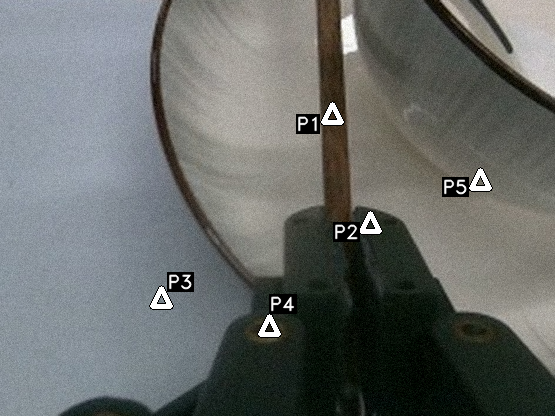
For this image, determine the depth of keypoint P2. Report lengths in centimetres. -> About 9.7 cm.
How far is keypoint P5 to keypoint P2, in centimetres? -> About 3.9 cm.
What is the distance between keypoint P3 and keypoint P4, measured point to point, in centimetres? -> About 6.7 cm.
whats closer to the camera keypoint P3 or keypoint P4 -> Keypoint P4.
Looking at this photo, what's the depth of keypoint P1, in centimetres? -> About 12.0 cm.
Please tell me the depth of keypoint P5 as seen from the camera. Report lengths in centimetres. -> About 12.0 cm.
